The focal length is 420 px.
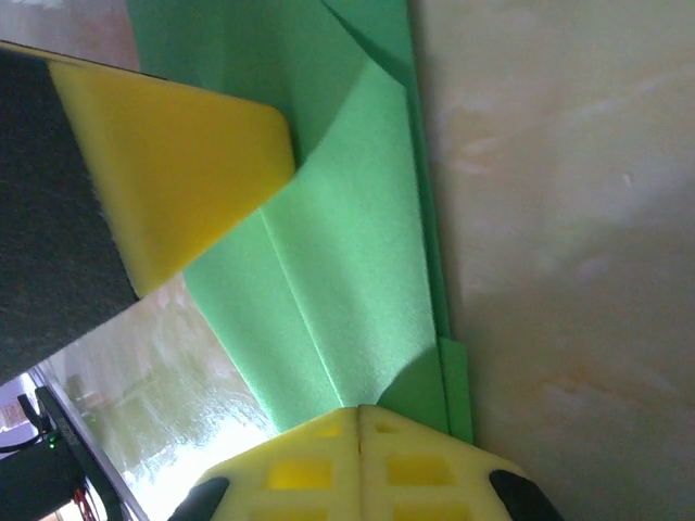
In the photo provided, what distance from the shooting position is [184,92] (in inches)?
2.62

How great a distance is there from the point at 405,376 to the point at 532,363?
25mm

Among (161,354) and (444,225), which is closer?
(444,225)

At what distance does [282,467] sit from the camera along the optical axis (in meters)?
0.071

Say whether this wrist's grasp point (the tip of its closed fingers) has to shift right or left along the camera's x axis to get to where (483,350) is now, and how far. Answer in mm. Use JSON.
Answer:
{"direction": "right", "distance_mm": 20}

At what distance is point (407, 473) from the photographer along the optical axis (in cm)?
7.2

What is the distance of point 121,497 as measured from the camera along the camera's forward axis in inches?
12.56

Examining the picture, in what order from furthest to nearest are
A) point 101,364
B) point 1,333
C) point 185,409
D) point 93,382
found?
1. point 93,382
2. point 101,364
3. point 185,409
4. point 1,333

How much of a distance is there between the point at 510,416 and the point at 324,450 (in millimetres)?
32

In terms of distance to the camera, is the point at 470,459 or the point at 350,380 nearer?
the point at 470,459

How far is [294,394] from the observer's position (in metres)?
0.112

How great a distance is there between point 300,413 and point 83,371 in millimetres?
257

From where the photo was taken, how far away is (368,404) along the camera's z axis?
0.091 metres

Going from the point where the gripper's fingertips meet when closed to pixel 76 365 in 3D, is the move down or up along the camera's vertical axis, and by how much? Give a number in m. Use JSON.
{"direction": "down", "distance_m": 0.040}

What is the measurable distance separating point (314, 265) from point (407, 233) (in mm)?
27

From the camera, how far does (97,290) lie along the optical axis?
0.065m

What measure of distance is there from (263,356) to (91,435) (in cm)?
30.5

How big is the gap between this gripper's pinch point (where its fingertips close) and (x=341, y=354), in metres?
0.016

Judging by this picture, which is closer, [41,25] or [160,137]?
[160,137]

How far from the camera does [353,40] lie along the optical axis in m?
0.070

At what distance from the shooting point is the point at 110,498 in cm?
32.5

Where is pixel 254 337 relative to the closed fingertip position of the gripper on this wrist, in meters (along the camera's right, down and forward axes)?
(-0.029, -0.015, 0.026)

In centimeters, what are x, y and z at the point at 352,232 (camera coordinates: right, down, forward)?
(0.0, -0.5, 8.2)

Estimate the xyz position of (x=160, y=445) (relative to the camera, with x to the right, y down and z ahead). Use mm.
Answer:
(-96, 93, 210)

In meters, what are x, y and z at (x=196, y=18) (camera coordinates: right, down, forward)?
(-0.036, -0.057, 0.098)

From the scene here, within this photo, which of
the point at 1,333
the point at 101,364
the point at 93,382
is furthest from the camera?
the point at 93,382

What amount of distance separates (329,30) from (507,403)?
0.070 meters
